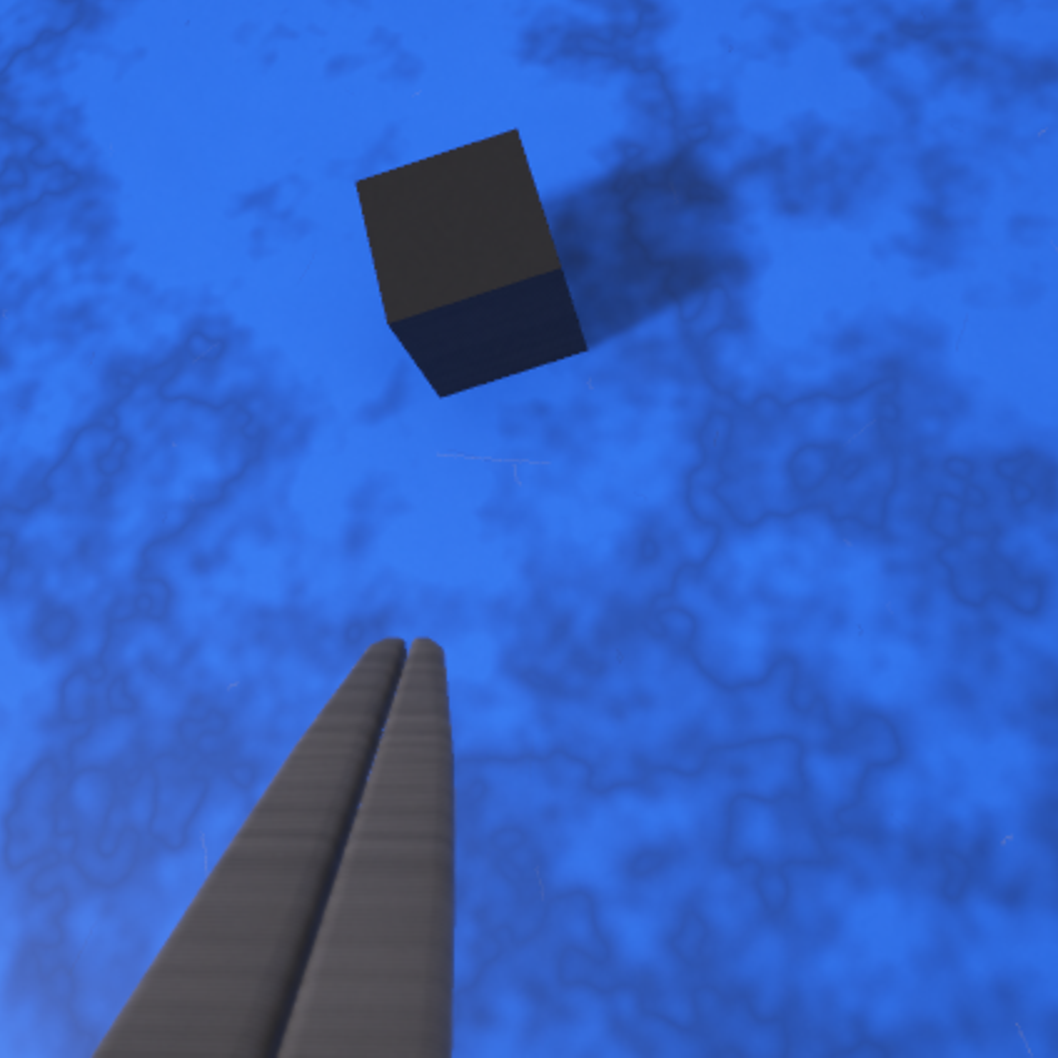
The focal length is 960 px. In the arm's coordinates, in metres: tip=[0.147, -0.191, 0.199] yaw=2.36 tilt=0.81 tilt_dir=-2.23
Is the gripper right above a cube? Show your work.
Cube: pixel (470, 265)
Where the gripper would land if it went straight down: (566, 729)
Gap right in the image ≈ -0.017 m
Gap up in the image ≈ 0.089 m
Image right, in the arm's axes = (cos(yaw), sin(yaw)) = (cos(2.36), sin(2.36)) = (-0.710, 0.704)
Image up, in the arm's axes = (-sin(yaw), cos(yaw)) = (-0.704, -0.710)
Move = gap right * image right + gap up * image up = -0.017 * (-0.710, 0.704) + 0.089 * (-0.704, -0.710) = (-0.051, -0.075) m
Target = tip + move = (0.147, -0.191) + (-0.051, -0.075) = (0.096, -0.266) m
Length of the move = sqrt((-0.051)^2 + (-0.075)^2) = 0.091 m
Lined up (within 0.02 m)? 0.091 >= 0.02, so no
